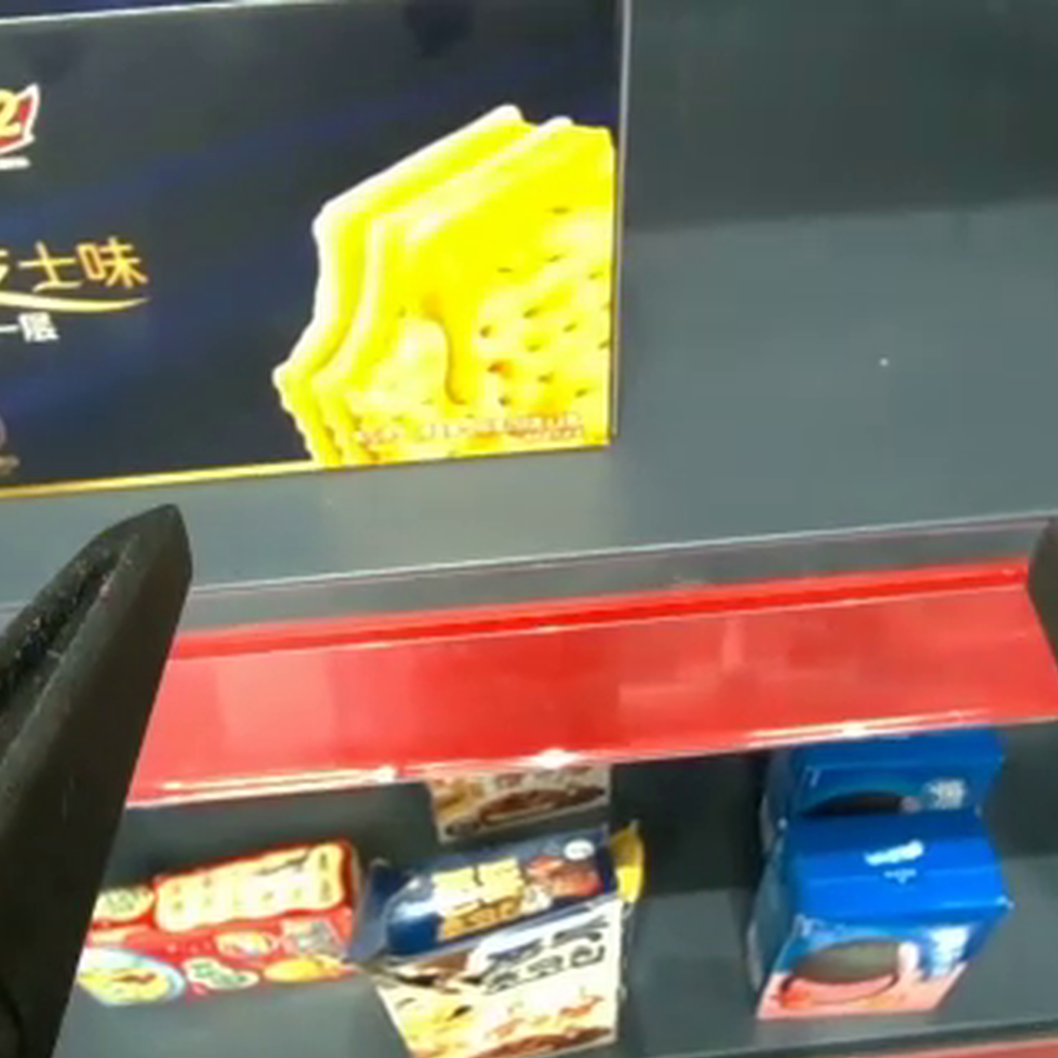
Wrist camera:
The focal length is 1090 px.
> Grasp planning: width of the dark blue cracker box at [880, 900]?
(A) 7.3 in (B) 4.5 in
B
